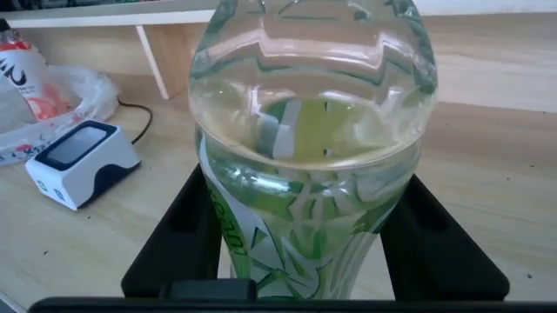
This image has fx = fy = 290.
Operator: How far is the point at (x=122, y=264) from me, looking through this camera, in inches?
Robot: 12.2
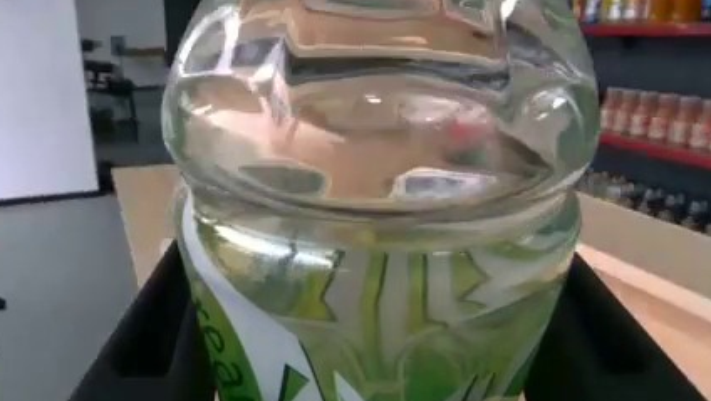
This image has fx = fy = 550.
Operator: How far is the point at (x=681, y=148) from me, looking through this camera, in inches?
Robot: 80.1
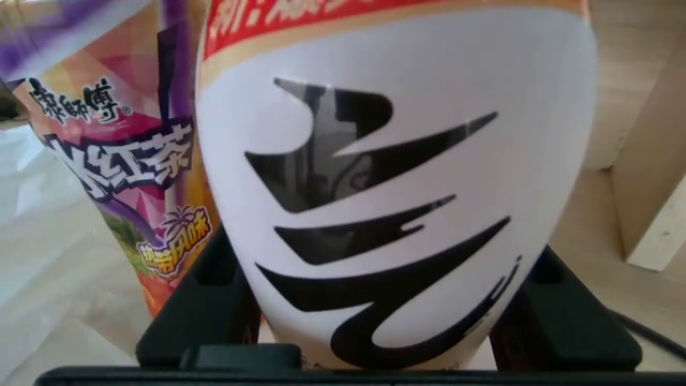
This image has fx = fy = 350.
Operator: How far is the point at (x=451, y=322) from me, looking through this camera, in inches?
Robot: 2.7
